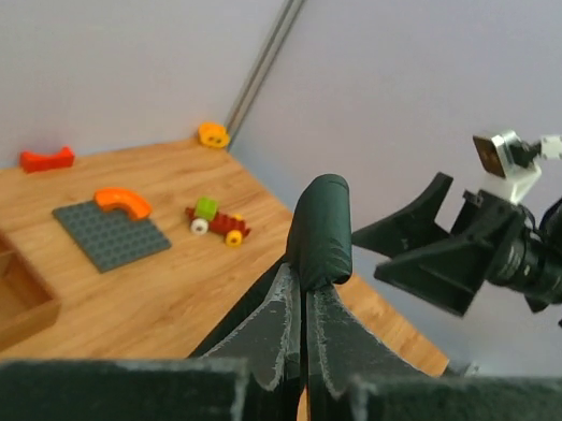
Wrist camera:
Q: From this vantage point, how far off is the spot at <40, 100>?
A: 696 millimeters
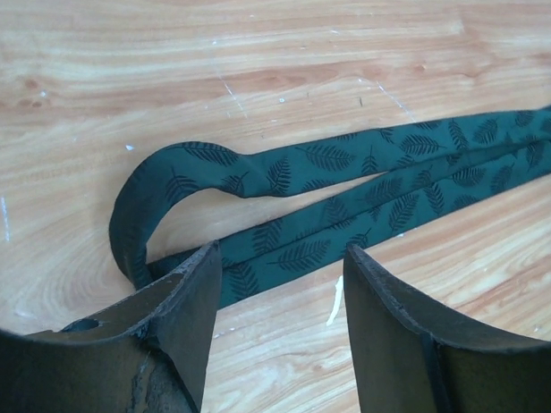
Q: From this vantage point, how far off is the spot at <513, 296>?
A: 322 millimeters
